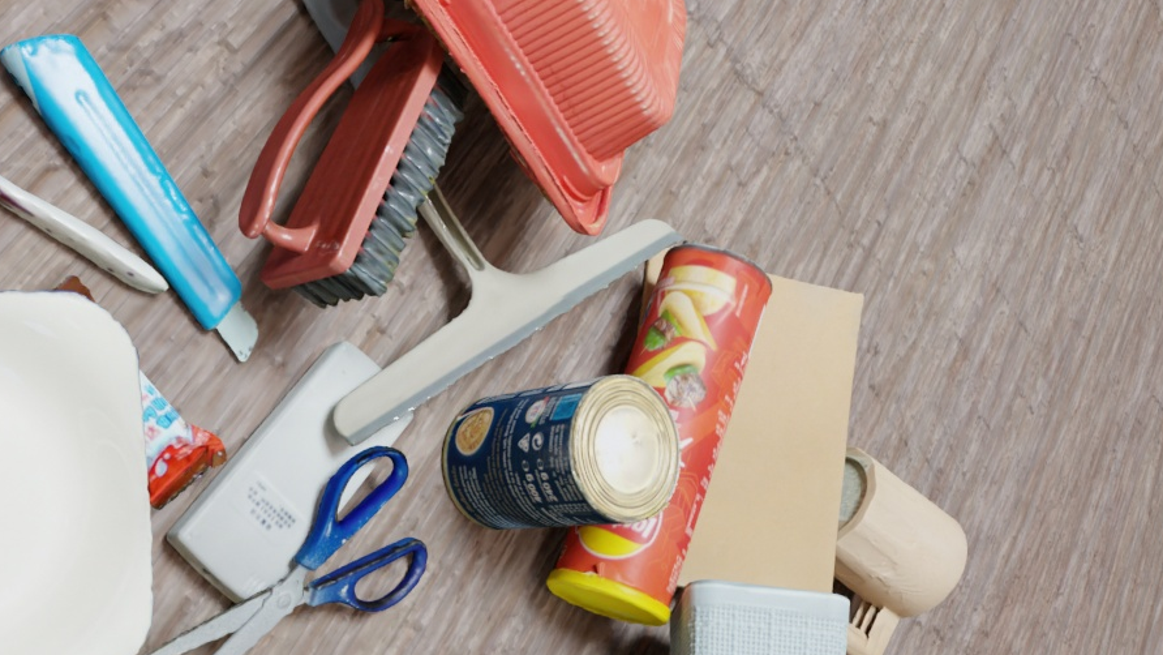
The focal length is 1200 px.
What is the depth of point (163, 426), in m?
0.511
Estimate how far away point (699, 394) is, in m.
0.654
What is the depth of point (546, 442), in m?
0.589
